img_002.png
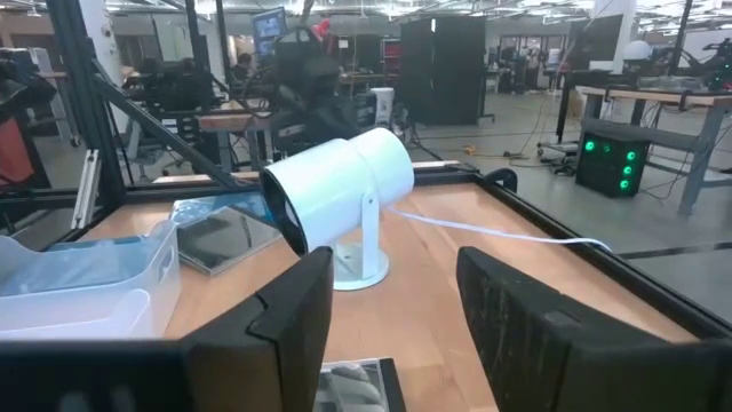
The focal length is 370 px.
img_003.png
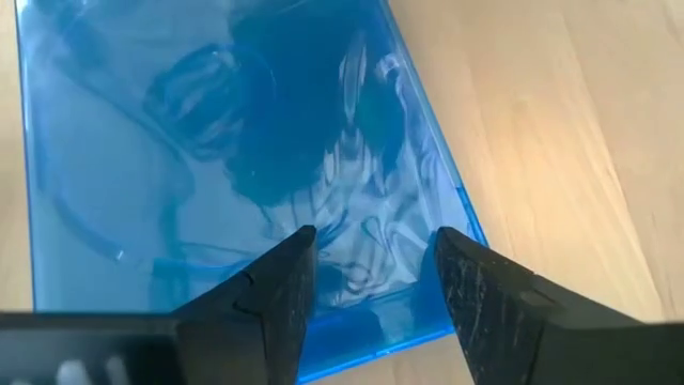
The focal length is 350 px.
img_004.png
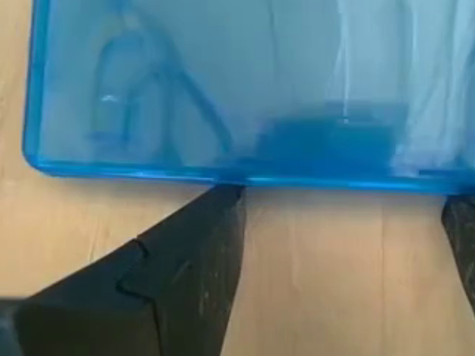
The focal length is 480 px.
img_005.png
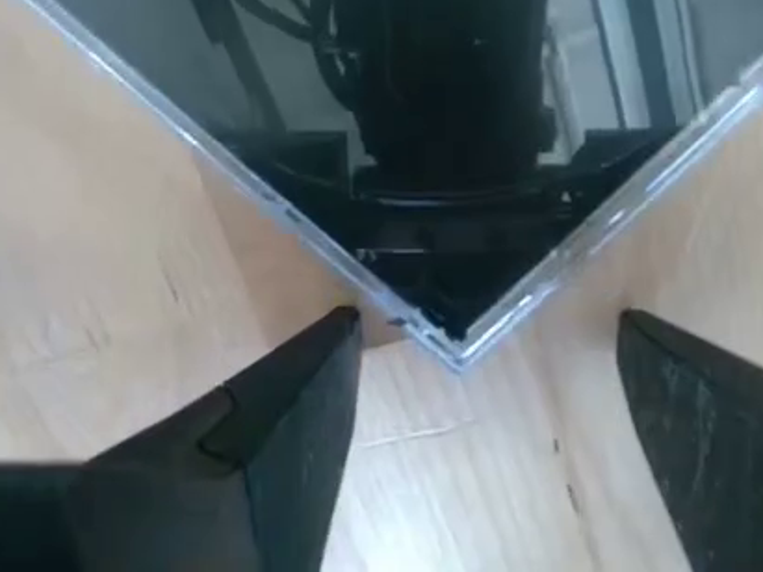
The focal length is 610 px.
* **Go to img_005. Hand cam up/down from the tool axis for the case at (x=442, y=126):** up
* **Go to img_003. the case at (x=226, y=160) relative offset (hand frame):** left 2.2 inches, up 0.8 inches, forward 1.4 inches
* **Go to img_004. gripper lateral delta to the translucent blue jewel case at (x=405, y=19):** right 0.6 inches
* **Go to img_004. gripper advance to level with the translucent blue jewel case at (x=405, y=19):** 1.0 inches
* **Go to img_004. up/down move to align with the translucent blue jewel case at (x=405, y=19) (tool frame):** up 1.6 inches
